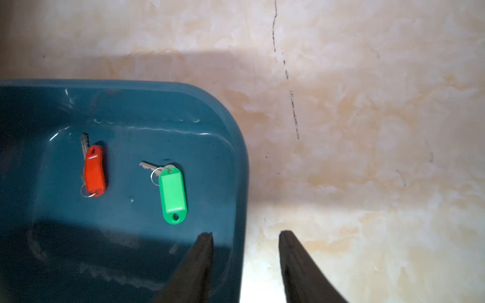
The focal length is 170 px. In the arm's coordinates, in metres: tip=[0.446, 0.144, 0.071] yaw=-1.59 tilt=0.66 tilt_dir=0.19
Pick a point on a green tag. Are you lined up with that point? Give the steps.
Green tag: pixel (173, 193)
Spot straight below the gripper: (245, 245)
Error right in the image ≈ -0.074 m
Error up in the image ≈ 0.023 m
Image right, in the arm's axes = (cos(yaw), sin(yaw)) = (cos(-1.59), sin(-1.59)) = (-0.019, -1.000)
Image up, in the arm's axes = (-sin(yaw), cos(yaw)) = (1.000, -0.019)
Move = error right · image right + error up · image up = -0.074 · (-0.019, -1.000) + 0.023 · (1.000, -0.019) = (0.024, 0.074) m
Target = tip + move = (0.446, 0.144) + (0.024, 0.074) = (0.470, 0.218) m
Distance to move = √(0.024² + 0.074²) = 0.078 m
Lined up (within 0.02 m)? 0.078 ≥ 0.02, so no
